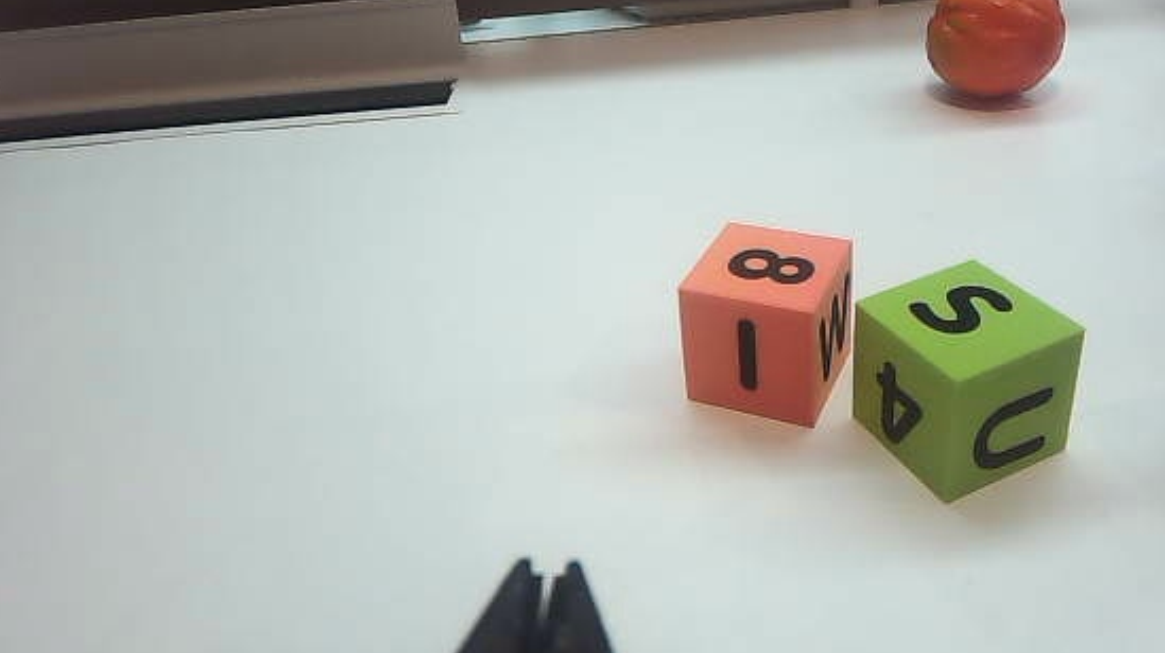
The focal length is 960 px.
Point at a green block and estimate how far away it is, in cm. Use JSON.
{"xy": [964, 361], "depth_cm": 29.2}
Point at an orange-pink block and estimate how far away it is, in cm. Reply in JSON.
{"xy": [767, 291], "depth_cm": 33.6}
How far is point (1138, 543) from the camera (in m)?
0.289
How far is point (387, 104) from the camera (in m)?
0.678
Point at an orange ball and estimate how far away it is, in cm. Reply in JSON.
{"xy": [998, 28], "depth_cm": 54.6}
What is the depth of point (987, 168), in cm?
51.1
